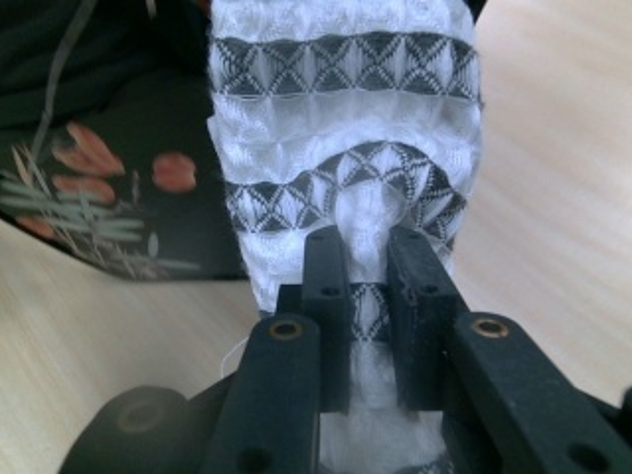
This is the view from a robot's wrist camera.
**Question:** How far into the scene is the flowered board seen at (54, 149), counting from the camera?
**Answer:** 15.2 centimeters

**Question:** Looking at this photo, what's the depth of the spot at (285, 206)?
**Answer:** 10.3 centimeters

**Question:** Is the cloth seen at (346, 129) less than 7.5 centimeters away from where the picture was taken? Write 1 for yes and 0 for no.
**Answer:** 0

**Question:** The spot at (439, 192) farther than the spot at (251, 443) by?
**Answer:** 5.3 centimeters

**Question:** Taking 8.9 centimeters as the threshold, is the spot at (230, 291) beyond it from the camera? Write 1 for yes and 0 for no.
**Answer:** 1

